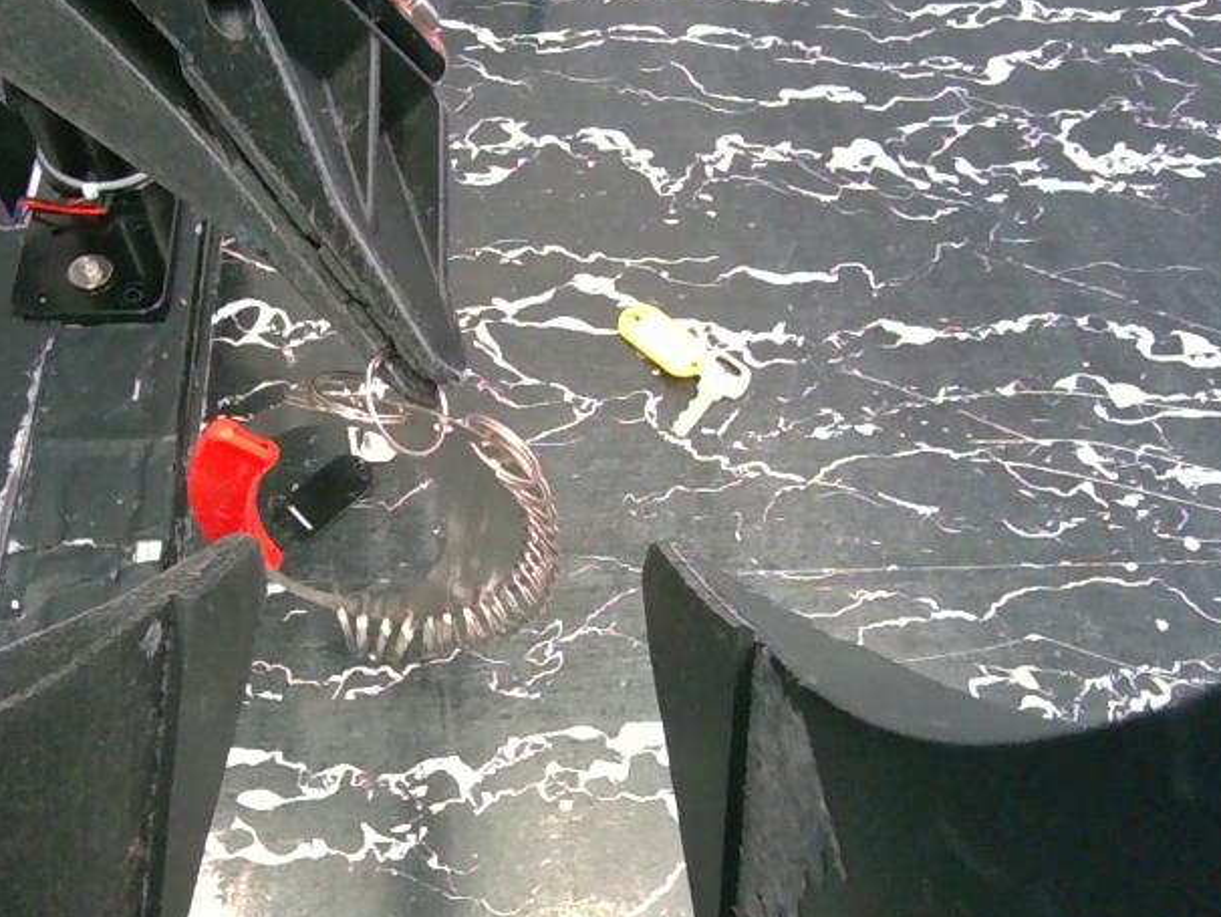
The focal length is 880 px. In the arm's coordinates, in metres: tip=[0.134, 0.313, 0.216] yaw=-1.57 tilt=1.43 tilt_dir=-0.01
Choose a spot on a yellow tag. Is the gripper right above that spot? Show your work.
Yellow tag: pixel (651, 331)
Going straight down, the gripper lands at: (427, 785)
Offset right in the picture ≈ 0.102 m
Offset up in the picture ≈ 0.204 m
Picture right, in the arm's axes = (cos(yaw), sin(yaw)) = (cos(-1.57), sin(-1.57)) = (0.001, -1.000)
Picture up, in the arm's axes = (-sin(yaw), cos(yaw)) = (1.000, 0.001)
Move = offset right × picture right + offset up × picture up = 0.102 × (0.001, -1.000) + 0.204 × (1.000, 0.001) = (0.204, -0.102) m
New position = tip + move = (0.134, 0.313) + (0.204, -0.102) = (0.338, 0.211) m
Length of the move = √(0.204² + (-0.102)²) = 0.228 m
Lined up (within 0.02 m)? 0.228 ≥ 0.02, so no
